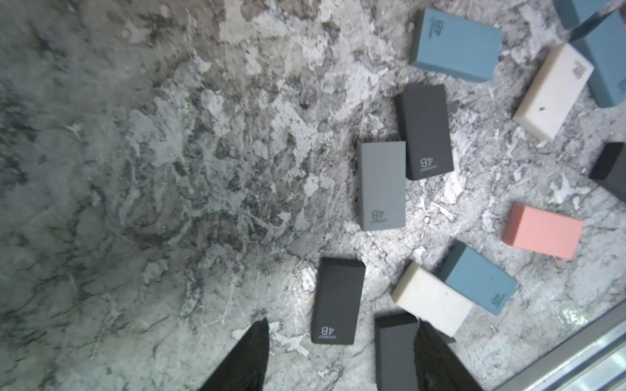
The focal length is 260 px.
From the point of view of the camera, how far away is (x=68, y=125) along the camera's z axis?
0.129 meters

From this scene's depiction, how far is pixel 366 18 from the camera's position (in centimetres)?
12.6

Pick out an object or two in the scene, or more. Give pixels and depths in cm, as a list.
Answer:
- dark grey eraser (395, 353): 8.1 cm
- black eraser (337, 300): 14.2 cm

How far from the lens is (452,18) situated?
120 millimetres

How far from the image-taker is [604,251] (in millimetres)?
159

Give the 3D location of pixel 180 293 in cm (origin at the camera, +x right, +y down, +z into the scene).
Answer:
(-6.9, 4.8, 14.6)

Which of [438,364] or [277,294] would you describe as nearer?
[438,364]

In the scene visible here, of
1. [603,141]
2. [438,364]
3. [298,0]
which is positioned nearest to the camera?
[438,364]

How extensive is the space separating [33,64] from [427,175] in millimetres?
188

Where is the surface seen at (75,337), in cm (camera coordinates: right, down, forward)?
(-12.0, 6.8, 14.7)

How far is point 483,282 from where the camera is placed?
0.146 metres

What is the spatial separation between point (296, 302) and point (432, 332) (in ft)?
0.294

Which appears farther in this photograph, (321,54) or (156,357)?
(156,357)

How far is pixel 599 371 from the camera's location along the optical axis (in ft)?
0.563

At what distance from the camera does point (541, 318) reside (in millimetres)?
164

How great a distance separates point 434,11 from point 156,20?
13.1cm

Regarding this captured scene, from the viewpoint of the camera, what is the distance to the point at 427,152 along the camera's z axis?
0.131m

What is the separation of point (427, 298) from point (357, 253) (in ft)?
0.153
